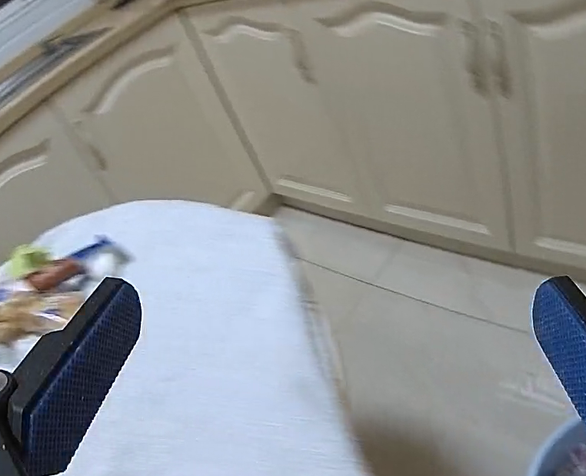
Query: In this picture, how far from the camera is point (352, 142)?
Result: Around 109.3 cm
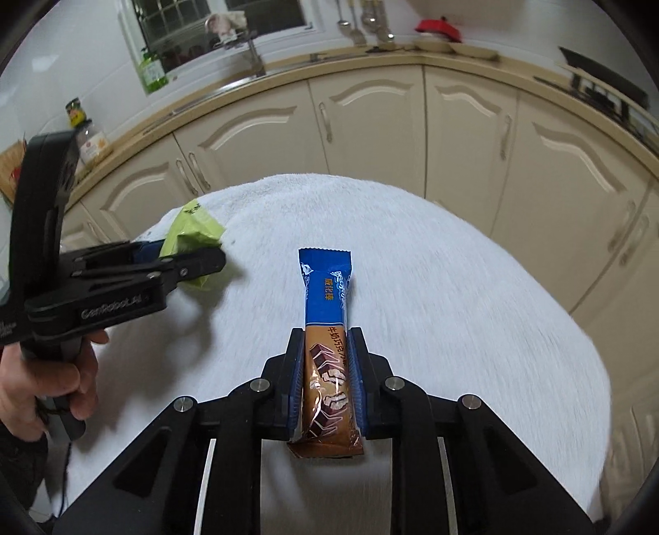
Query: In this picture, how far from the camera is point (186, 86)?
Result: Around 83.5 cm
